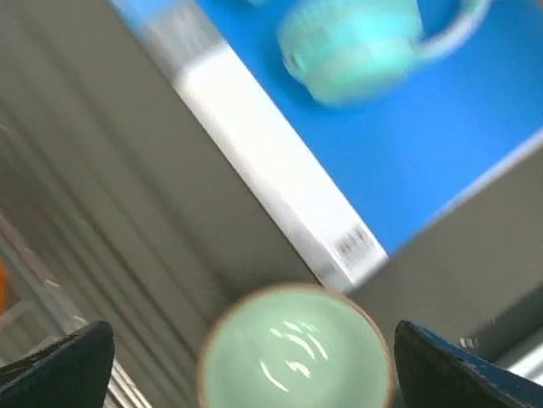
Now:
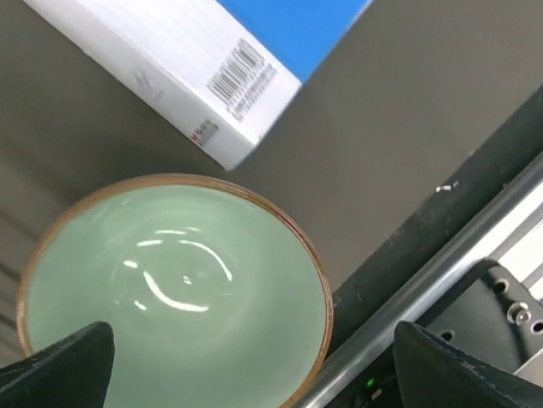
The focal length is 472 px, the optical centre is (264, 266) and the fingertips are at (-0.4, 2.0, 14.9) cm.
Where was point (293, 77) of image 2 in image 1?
[383, 252]
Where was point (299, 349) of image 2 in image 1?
out of view
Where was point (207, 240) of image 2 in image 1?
[313, 337]
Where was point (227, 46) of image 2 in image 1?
[349, 225]
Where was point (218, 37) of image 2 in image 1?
[345, 220]
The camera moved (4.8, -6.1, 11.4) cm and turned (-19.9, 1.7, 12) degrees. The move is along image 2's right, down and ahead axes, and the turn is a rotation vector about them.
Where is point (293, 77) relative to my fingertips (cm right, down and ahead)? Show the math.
Match in image 1: (383, 252)
Lens distortion: small
With the camera's turn undone = (383, 252) rotated by (19.9, -1.7, -12) degrees = (353, 55)
Disparity in x = 353 - 293 = 60 px
Pixels from centre = 353 - 264 = 89 px
Depth = (focal length * move right - pixels from centre * move ahead) / disparity = (472 * 4.8 - 89 * 11.4) / 60 = (2265.6 - 1014.6) / 60 = 1251 / 60 = 20.9 cm
Right of the camera = (x - centre x) * depth / focal length = (293 - 264) * 20.9 / 472 = 1.3 cm
Down from the camera = (y - centre y) * depth / focal length = (77 - 266) * 20.9 / 472 = -8.4 cm
Offset = (right, down, depth) - fingertips = (1.3, -8.4, 20.9) - (-0.4, 2.0, 14.9) = (1.7, -10.4, 6.0) cm
If I closed now, would that point be between the fingertips? no
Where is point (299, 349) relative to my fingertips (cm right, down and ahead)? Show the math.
Match in image 1: out of view, so can't triangulate
Depth: about 20.2 cm
Right of the camera = (x - centre x) * depth / focal length = (299 - 264) * 20.2 / 472 = 1.5 cm
Down from the camera = (y - centre y) * depth / focal length = (349 - 266) * 20.2 / 472 = 3.6 cm
Offset = (right, down, depth) - fingertips = (1.5, 3.6, 20.2) - (-0.4, 2.0, 14.9) = (1.9, 1.6, 5.3) cm
If I closed now, would that point be between the fingertips? no
